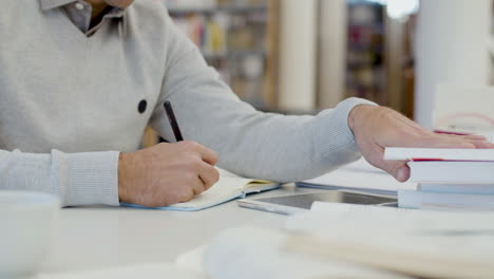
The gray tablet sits 47 in from the camera.
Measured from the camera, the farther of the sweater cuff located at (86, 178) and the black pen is the black pen.
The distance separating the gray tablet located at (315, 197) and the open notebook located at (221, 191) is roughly 4 in.
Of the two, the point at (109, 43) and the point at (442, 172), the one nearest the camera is the point at (442, 172).
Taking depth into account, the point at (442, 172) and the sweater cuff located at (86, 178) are 15 in apart.
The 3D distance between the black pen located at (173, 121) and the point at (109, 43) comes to 6 in.
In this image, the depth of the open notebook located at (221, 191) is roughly 48 in.
